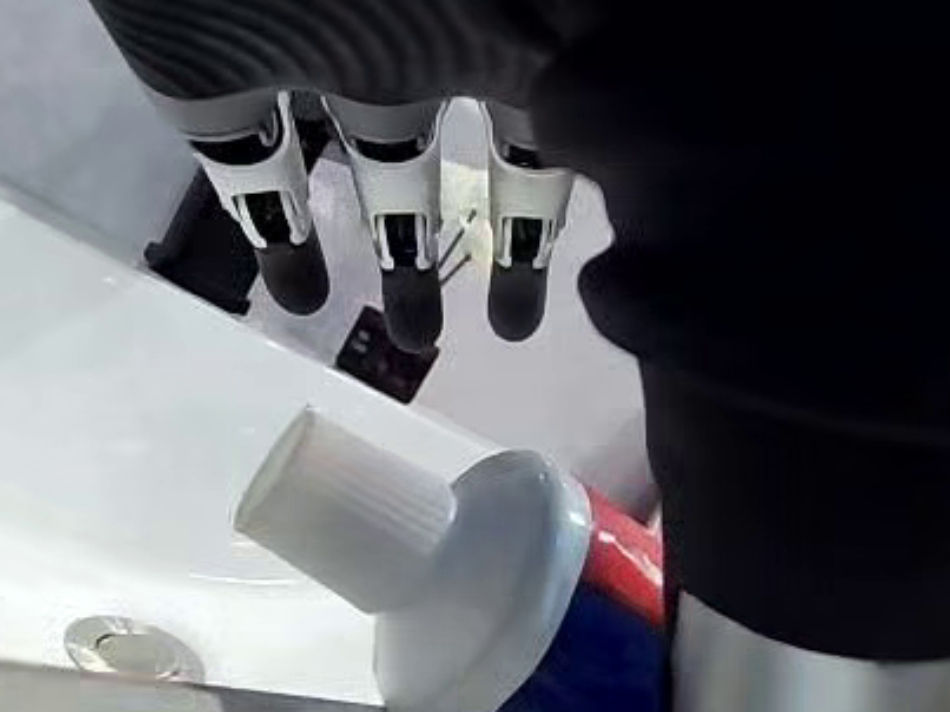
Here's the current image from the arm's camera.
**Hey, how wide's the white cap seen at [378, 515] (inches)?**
Roughly 1.2 in

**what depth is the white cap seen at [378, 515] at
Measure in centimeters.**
Roughly 11.3 cm

